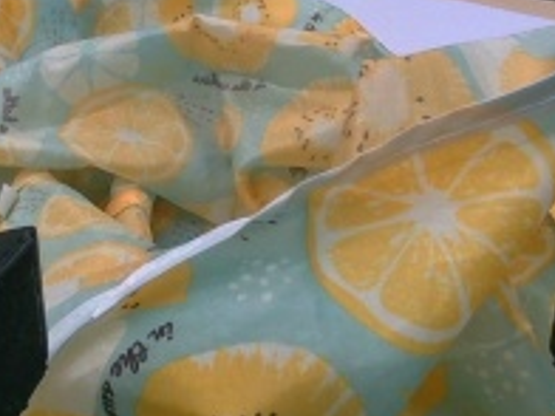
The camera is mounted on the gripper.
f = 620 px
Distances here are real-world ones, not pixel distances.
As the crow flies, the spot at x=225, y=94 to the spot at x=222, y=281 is 14.3 cm.
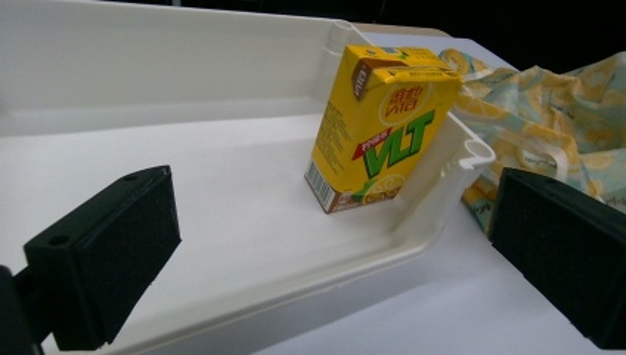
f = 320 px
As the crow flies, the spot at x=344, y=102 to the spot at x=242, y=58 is 12.8 cm.
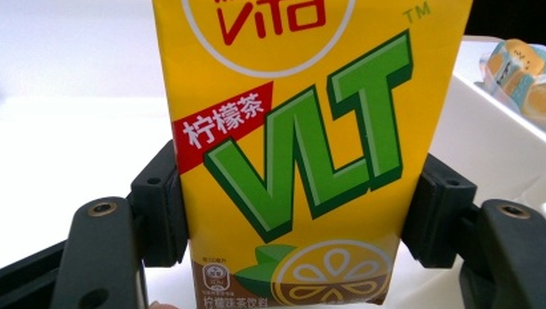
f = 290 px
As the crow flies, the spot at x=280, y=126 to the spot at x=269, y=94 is 0.8 cm.
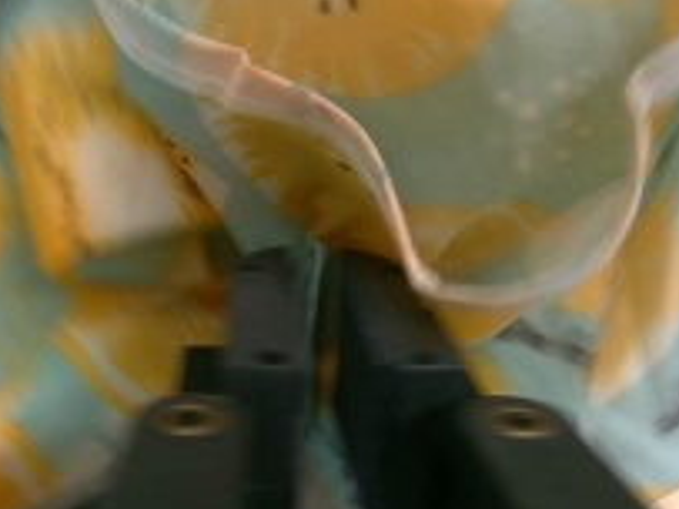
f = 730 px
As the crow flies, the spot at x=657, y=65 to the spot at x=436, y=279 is 3.8 cm.
